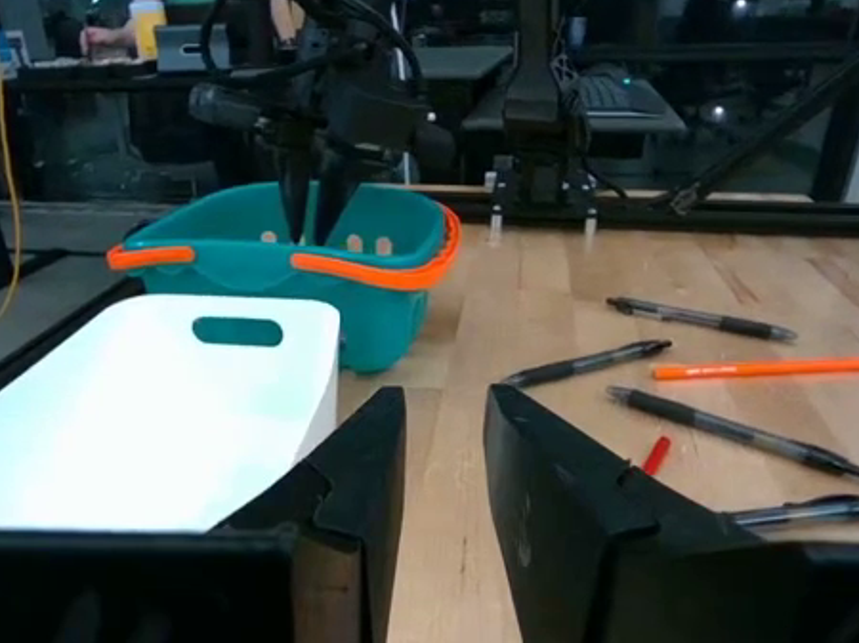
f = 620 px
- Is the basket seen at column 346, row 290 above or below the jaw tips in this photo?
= above
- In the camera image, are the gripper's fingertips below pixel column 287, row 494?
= no
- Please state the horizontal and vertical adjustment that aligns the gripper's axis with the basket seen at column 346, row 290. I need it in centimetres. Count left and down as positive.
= [4.0, 7.2]
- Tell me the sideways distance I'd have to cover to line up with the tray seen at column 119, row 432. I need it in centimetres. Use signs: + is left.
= 16.5
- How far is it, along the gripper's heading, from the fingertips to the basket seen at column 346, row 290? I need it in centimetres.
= 28.3
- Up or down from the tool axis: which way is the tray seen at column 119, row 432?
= down
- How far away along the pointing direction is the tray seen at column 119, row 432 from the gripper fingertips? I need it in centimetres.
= 20.6
